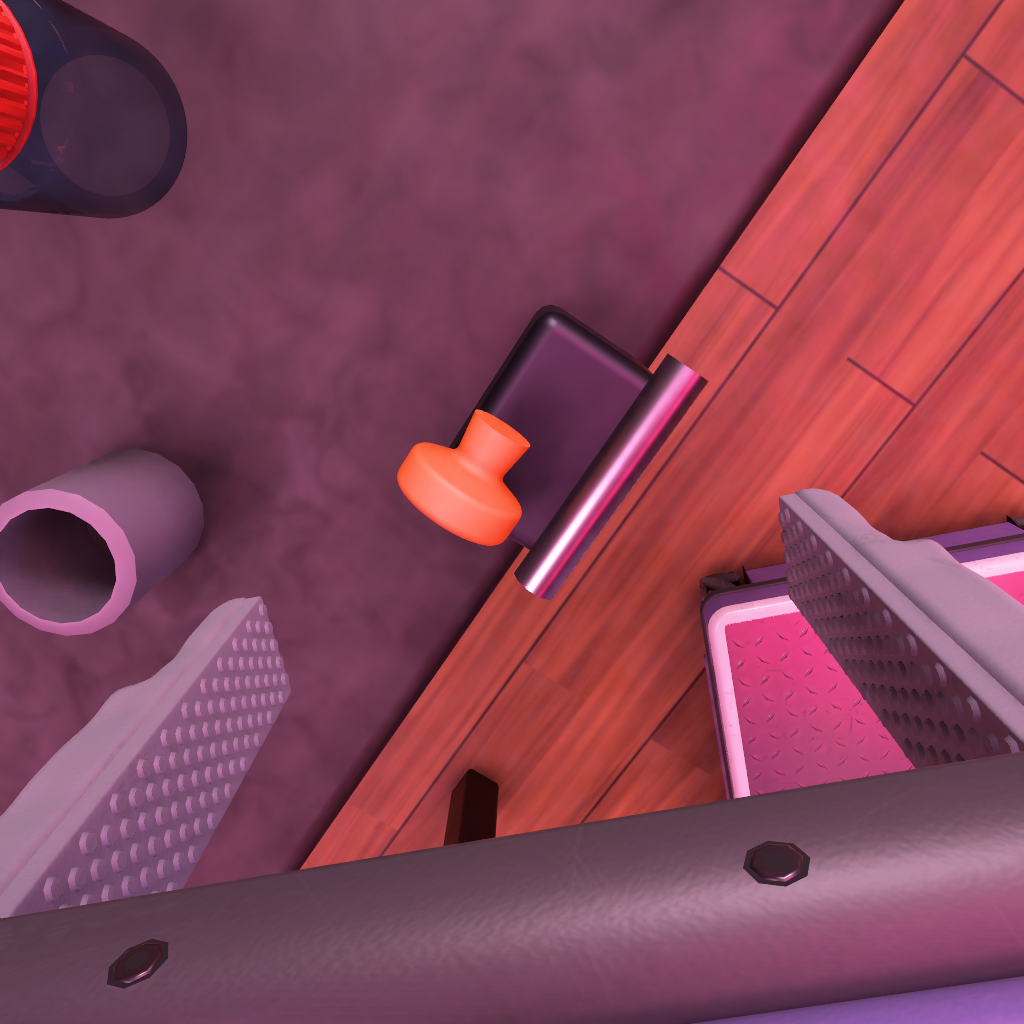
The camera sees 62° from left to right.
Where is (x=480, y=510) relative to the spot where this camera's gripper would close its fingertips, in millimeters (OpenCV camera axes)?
(-14, -19, 116)

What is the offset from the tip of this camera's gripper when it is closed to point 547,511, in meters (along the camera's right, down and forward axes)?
(0.012, -0.019, 0.170)

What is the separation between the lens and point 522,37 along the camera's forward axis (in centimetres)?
35.9

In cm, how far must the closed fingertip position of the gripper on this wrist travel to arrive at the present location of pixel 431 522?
24.0

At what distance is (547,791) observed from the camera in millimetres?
1385

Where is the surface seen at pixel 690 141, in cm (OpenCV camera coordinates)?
(7.7, -15.9, 36.9)

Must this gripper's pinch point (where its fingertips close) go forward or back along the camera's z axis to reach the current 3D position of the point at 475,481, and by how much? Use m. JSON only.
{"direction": "forward", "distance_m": 0.122}

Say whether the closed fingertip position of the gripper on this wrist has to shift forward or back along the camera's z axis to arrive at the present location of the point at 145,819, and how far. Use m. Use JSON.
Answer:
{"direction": "back", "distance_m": 0.060}

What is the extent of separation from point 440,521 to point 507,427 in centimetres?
4.7

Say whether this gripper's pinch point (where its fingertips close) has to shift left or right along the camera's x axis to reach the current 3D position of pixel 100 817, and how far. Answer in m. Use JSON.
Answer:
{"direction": "left", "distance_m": 0.058}

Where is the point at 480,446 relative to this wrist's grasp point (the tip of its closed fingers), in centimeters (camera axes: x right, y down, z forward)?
(-1.4, -4.2, 12.2)

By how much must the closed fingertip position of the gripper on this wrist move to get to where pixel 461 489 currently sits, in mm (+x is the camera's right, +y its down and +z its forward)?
(-20, -26, 115)

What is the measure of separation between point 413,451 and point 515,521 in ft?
0.148

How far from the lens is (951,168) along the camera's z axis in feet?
3.631

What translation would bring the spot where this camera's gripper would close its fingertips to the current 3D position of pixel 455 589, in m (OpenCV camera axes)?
(-0.031, 0.020, 0.246)

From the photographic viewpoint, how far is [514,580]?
128.3 cm

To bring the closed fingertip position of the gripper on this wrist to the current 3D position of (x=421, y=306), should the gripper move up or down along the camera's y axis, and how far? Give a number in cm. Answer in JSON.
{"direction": "up", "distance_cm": 11.2}

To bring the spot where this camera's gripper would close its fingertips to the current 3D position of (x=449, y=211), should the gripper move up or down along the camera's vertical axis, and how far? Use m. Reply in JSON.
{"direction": "up", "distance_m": 0.151}

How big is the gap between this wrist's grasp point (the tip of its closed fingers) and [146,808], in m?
0.085

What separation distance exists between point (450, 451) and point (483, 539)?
3.6 cm
